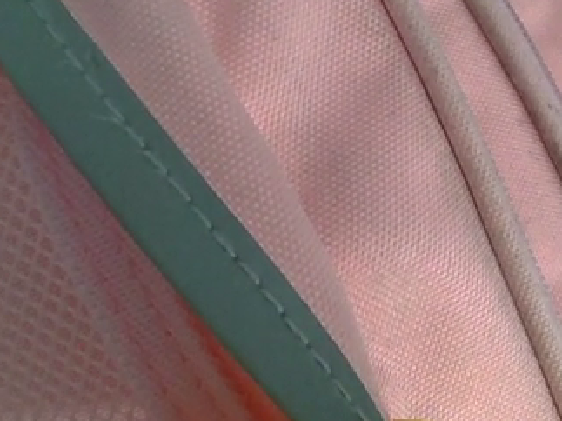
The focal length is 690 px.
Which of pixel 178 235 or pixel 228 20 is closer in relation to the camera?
pixel 178 235

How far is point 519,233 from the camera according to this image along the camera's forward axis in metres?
0.110

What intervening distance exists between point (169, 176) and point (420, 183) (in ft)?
0.159

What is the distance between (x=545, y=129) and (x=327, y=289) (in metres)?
0.061

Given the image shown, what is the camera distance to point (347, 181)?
0.104 meters

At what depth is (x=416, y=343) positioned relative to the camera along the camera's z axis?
10.3 centimetres

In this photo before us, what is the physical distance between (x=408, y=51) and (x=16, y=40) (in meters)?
0.059

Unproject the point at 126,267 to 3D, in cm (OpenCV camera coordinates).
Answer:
(-2.0, 0.7, 9.3)

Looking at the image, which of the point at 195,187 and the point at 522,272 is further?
the point at 522,272

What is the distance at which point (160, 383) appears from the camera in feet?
0.305

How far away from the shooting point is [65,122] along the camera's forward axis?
0.237ft

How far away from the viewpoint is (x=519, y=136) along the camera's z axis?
0.121m

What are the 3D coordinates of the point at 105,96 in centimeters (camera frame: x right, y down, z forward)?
(-1.8, -1.2, 7.3)

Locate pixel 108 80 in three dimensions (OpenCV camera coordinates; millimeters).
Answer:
(-18, -13, 74)

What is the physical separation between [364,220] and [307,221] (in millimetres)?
17

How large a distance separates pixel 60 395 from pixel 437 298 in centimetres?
5.6

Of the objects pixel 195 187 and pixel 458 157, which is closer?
pixel 195 187

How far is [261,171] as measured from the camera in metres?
0.089

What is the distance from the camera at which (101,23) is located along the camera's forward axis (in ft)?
0.280

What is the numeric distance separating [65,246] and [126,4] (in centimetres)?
3.3

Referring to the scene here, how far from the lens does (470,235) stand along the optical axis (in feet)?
0.354
